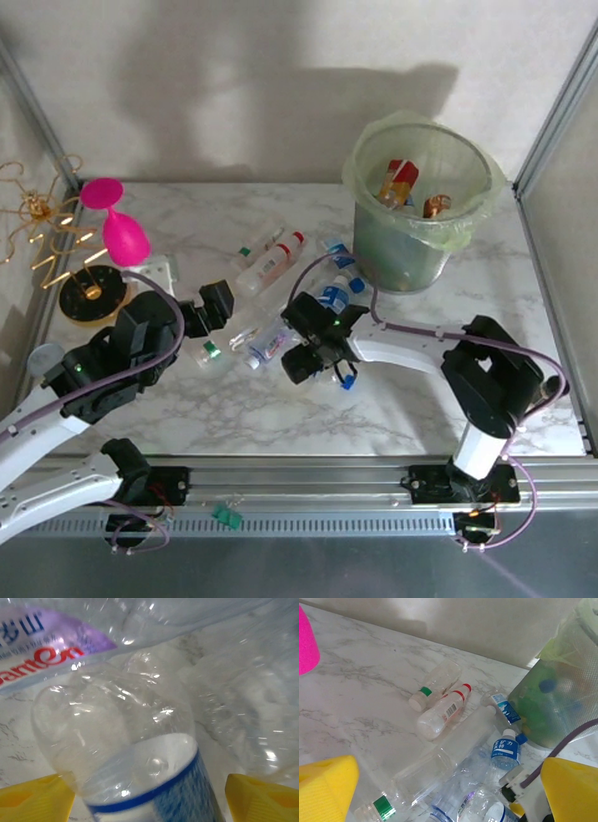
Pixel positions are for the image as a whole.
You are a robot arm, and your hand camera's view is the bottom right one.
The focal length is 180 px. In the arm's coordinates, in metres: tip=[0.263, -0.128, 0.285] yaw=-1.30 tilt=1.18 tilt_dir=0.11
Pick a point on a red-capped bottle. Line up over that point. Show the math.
Red-capped bottle: at (442, 712)
Where the gripper would land: (391, 813)
Offset right in the image ≈ 0.066 m
Offset up in the image ≈ 0.190 m
Image right, in the arm's axes = (cos(yaw), sin(yaw)) = (cos(-1.30), sin(-1.30)) = (0.267, -0.964)
Image up, in the arm's axes = (-sin(yaw), cos(yaw)) = (0.964, 0.267)
Move = offset right * image right + offset up * image up = 0.066 * (0.267, -0.964) + 0.190 * (0.964, 0.267) = (0.201, -0.013) m
New position = tip + move = (0.263, -0.128) + (0.201, -0.013) = (0.464, -0.141) m
Distance to move = sqrt(0.201^2 + (-0.013)^2) = 0.201 m
Lined up before moving (within 0.02 m)? 0.201 >= 0.02, so no
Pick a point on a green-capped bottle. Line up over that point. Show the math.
Green-capped bottle: at (434, 681)
Where the gripper would land: (391, 813)
Offset right in the image ≈ 0.045 m
Offset up in the image ≈ 0.277 m
Image right, in the arm's axes = (cos(yaw), sin(yaw)) = (cos(-1.30), sin(-1.30)) = (0.267, -0.964)
Image up, in the arm's axes = (-sin(yaw), cos(yaw)) = (0.964, 0.267)
Move = offset right * image right + offset up * image up = 0.045 * (0.267, -0.964) + 0.277 * (0.964, 0.267) = (0.279, 0.031) m
New position = tip + move = (0.263, -0.128) + (0.279, 0.031) = (0.542, -0.097) m
Distance to move = sqrt(0.279^2 + 0.031^2) = 0.281 m
Lined up before moving (within 0.02 m)? 0.281 >= 0.02, so no
